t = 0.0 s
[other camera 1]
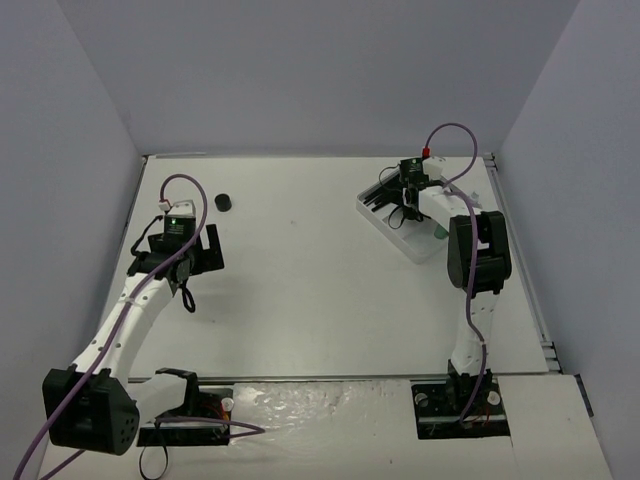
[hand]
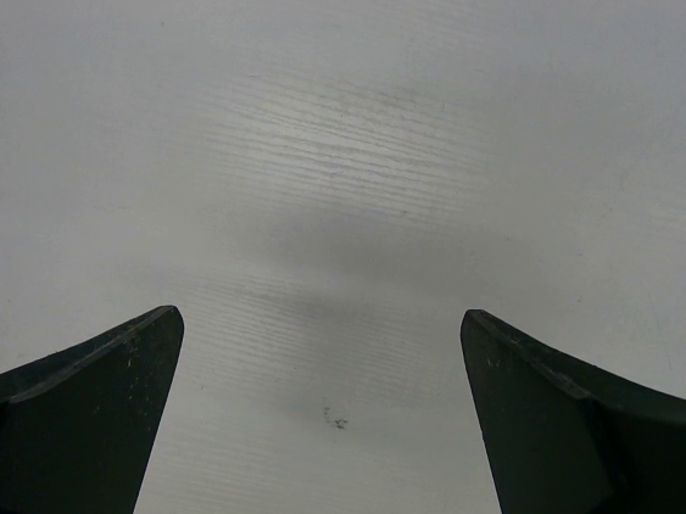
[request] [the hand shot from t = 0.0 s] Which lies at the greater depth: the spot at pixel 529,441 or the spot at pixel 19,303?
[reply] spot at pixel 19,303
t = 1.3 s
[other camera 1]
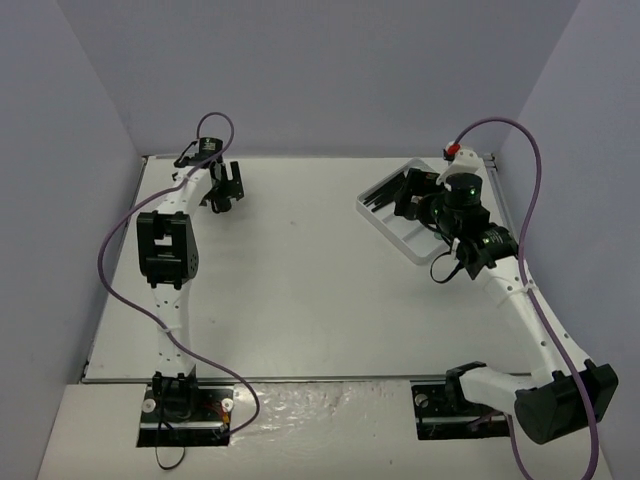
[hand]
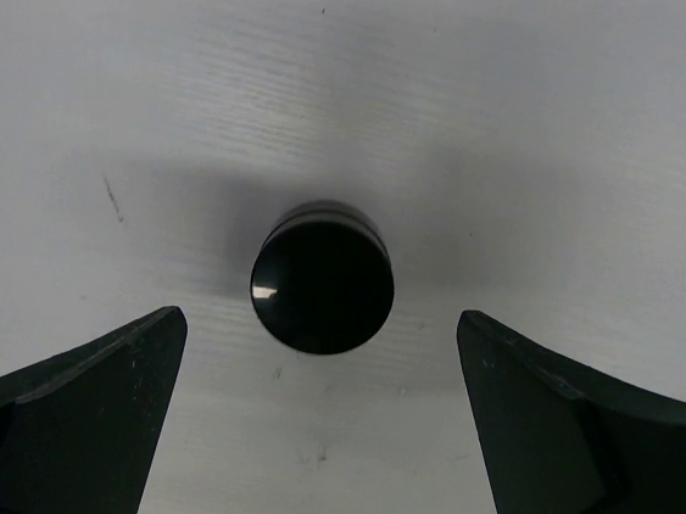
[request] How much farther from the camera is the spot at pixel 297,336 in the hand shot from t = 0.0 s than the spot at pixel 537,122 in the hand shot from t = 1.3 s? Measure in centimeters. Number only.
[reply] 11.0
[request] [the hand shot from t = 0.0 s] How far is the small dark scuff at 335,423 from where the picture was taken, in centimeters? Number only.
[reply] 28.2
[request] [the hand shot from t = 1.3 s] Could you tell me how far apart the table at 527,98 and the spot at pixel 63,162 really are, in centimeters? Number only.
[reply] 16.5
